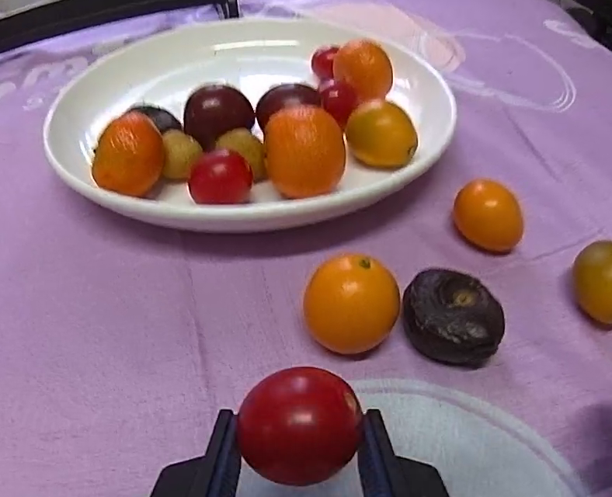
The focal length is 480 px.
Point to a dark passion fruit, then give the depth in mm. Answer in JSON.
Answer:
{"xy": [453, 315], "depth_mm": 183}

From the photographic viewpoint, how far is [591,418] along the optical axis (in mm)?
171

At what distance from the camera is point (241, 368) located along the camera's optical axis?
0.610ft

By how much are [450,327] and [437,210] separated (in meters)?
0.093

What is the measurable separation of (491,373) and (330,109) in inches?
6.83

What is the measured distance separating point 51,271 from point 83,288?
0.082 feet

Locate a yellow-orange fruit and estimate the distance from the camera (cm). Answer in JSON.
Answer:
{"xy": [606, 282], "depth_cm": 19.3}

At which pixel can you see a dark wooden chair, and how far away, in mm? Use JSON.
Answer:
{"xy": [57, 6], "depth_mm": 381}

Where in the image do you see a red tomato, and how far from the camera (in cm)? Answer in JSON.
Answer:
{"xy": [299, 424], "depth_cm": 9.9}

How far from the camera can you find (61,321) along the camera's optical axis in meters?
0.198

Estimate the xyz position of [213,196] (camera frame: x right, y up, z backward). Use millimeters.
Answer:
(-43, 25, -221)

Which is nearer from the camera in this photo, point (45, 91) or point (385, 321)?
point (385, 321)

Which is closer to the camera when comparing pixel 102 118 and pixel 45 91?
pixel 102 118

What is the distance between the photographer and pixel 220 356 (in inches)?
7.44

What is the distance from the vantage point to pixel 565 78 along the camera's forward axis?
378mm

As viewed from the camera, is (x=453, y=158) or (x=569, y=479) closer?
(x=569, y=479)

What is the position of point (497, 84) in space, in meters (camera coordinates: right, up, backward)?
(0.156, 0.138, -0.355)

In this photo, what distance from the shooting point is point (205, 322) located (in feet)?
0.656

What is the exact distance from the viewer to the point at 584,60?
1.358ft

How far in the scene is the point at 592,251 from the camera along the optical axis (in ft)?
0.667

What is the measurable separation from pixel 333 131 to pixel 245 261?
0.075 meters

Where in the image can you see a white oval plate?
(429,138)
